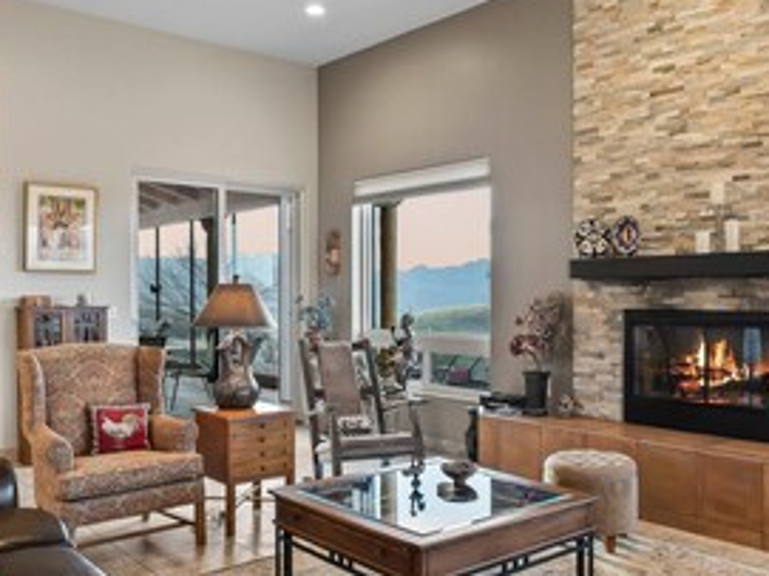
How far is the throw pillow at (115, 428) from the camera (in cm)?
410.7
